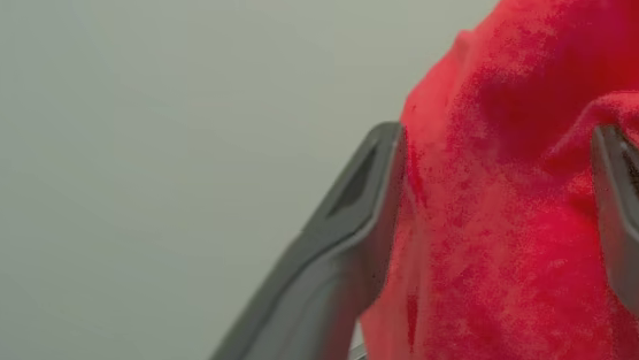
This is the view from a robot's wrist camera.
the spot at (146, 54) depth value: 20 in.
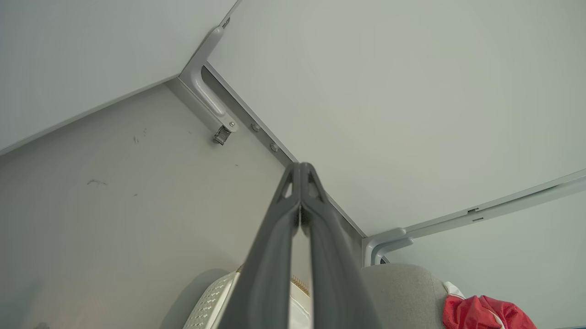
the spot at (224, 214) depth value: 22 in.
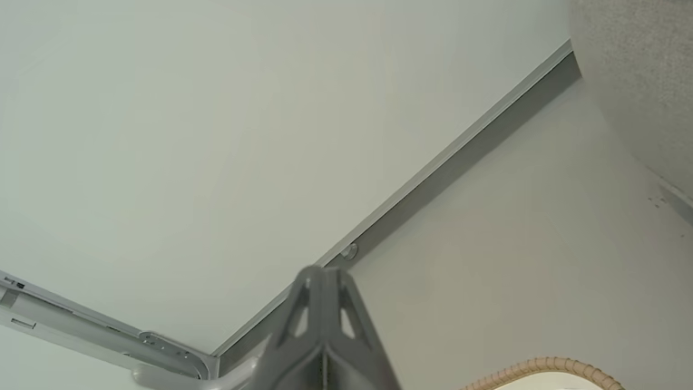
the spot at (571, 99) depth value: 26 in.
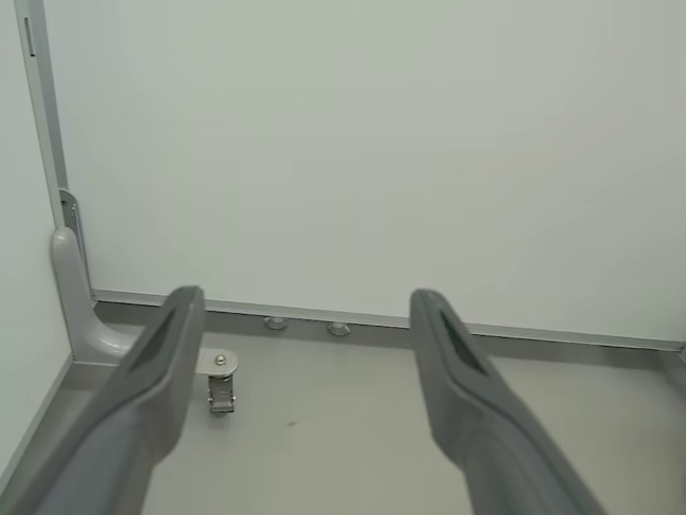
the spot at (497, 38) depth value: 22 in.
